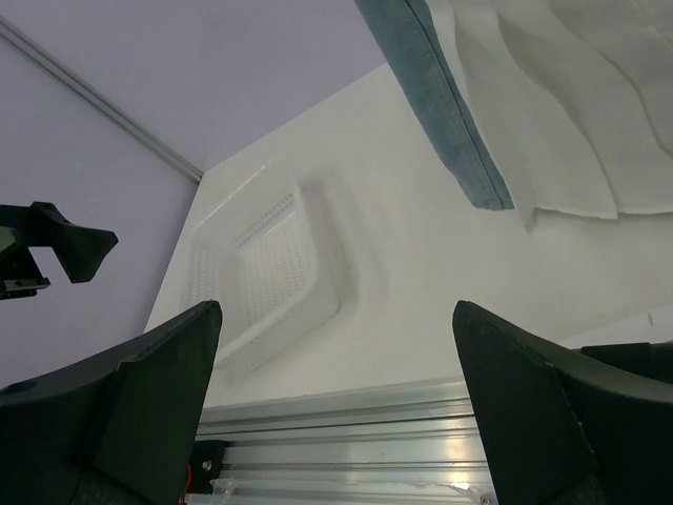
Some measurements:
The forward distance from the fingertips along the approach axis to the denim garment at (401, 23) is 33.7 cm.
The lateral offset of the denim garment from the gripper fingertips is 6.0 cm right.
